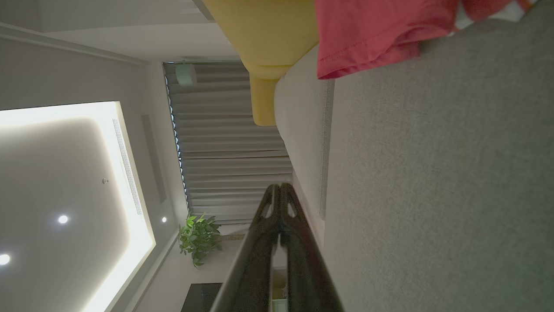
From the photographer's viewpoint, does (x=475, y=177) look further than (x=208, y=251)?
No

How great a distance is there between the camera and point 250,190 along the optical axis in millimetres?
4064

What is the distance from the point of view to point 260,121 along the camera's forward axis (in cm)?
306.5

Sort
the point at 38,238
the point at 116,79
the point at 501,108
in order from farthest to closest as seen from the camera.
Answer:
the point at 116,79, the point at 38,238, the point at 501,108

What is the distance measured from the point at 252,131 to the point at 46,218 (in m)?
2.75

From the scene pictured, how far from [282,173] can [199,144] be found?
1.57 meters

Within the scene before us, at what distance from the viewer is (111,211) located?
2641 millimetres

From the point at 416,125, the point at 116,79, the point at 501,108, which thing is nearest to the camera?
the point at 501,108

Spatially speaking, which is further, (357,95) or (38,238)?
(38,238)

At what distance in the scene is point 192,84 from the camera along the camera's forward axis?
307.1cm

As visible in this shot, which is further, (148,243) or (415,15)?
(148,243)

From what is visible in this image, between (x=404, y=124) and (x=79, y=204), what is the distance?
298.7cm

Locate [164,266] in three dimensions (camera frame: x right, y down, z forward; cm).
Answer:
(-174.4, 171.0, 316.6)

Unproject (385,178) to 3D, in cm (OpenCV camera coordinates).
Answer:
(9.9, 2.0, 19.3)

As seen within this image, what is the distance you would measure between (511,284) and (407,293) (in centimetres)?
8.6

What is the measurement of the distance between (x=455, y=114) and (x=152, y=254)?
4036 mm

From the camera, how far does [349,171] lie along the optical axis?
0.902ft

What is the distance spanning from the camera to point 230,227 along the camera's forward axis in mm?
4134

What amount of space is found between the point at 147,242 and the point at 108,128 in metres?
1.76

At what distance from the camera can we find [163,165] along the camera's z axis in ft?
12.39

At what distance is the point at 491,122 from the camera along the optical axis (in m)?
0.10

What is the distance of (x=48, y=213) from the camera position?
5.486ft

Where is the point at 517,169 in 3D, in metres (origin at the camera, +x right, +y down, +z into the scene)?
(0.111, 0.006, 0.093)
